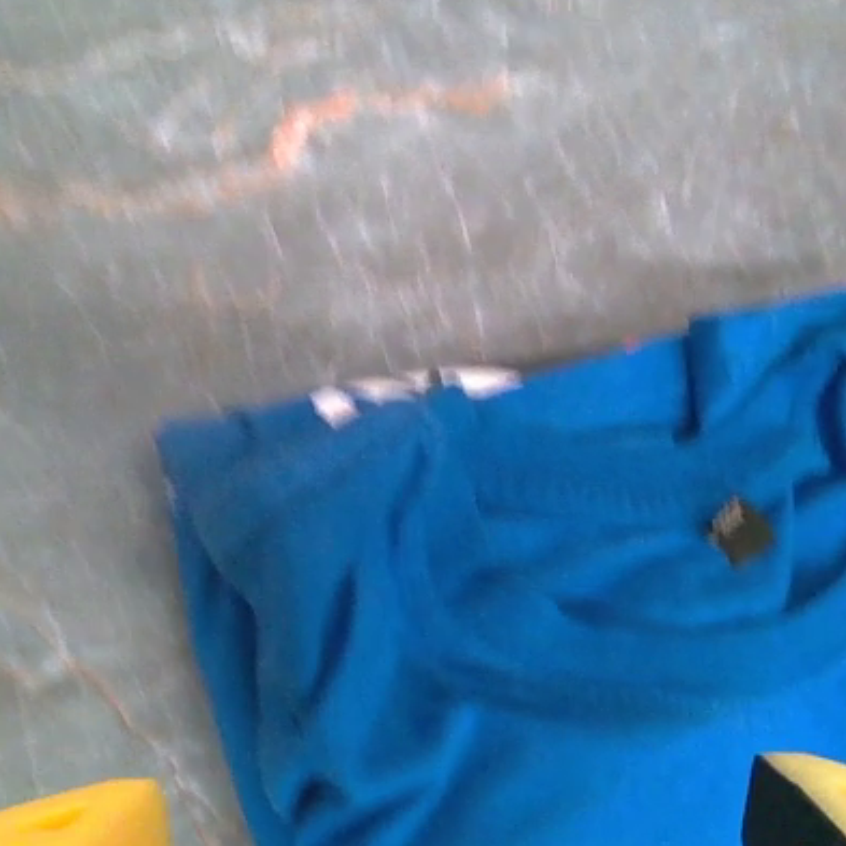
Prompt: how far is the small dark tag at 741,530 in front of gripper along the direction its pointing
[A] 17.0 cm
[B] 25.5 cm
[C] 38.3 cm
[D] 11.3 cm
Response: [D]

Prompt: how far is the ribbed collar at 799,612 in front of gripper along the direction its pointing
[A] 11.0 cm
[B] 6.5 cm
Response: [A]

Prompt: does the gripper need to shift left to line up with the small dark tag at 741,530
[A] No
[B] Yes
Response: [A]

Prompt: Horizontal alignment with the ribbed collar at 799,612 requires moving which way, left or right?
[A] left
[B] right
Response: [B]

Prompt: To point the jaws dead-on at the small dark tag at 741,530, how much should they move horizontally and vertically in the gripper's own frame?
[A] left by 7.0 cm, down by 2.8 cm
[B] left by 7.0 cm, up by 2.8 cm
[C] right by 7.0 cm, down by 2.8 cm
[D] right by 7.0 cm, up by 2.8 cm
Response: [C]

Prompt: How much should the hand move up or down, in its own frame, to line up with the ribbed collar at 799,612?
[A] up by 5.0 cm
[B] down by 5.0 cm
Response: [B]

